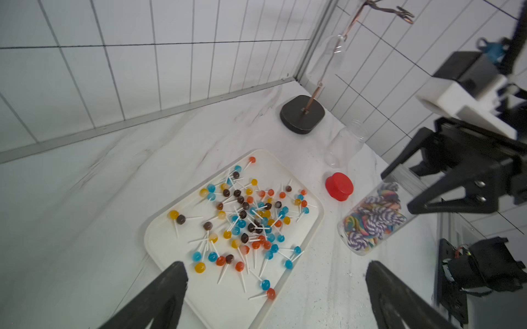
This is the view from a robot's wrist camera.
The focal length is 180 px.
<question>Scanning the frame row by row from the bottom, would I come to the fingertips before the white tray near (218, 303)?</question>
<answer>No.</answer>
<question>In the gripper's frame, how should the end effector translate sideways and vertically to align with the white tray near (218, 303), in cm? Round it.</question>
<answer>Left: 8 cm and down: 20 cm.</answer>
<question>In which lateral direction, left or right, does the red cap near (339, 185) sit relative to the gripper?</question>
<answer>Right.</answer>
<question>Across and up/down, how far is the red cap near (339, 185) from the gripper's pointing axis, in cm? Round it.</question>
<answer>Right: 17 cm and down: 17 cm.</answer>
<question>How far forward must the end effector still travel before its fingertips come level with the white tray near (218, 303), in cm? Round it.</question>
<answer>9 cm.</answer>
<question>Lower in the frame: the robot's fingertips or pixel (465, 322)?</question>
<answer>Pixel (465, 322).</answer>
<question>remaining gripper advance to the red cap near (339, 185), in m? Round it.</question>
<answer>0.33 m.</answer>
